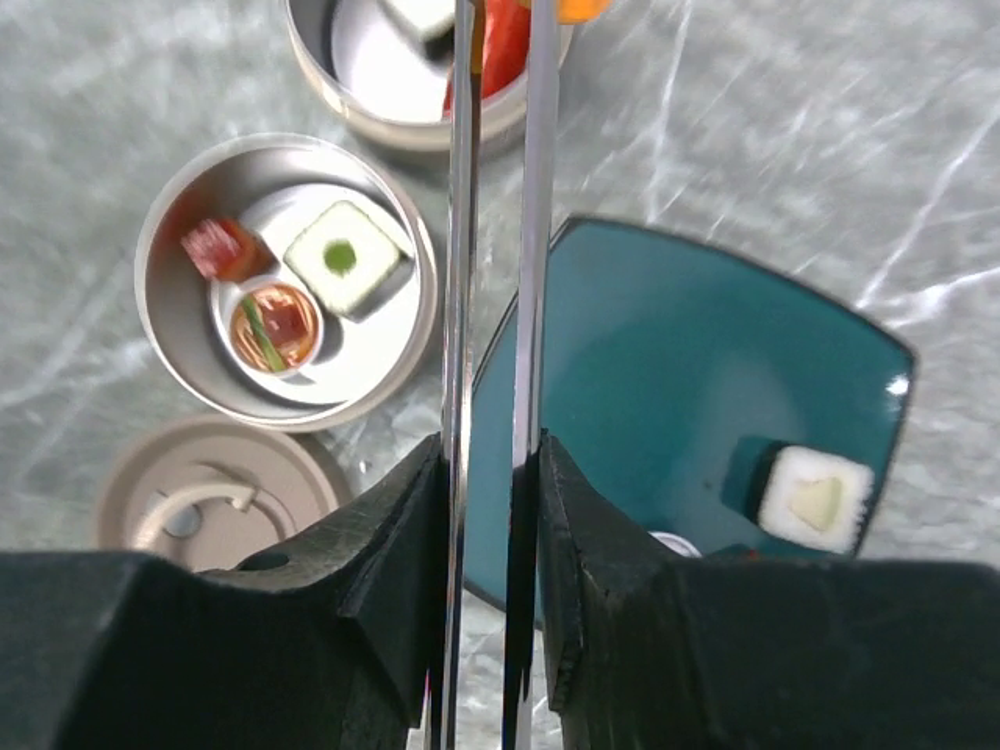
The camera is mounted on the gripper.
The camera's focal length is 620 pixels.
Query: Is the width of the sushi cube located at (817, 491) too great for fingers that open to 0.06 m?
Result: No.
Query: Hey, the place where the teal plate located at (692, 360) is: how would the sushi cube located at (817, 491) have to move to get there, in the camera's left/right, up/down and forward/back? Use m. Use signs: + is right and down and forward.
Result: (-0.047, -0.055, 0.020)
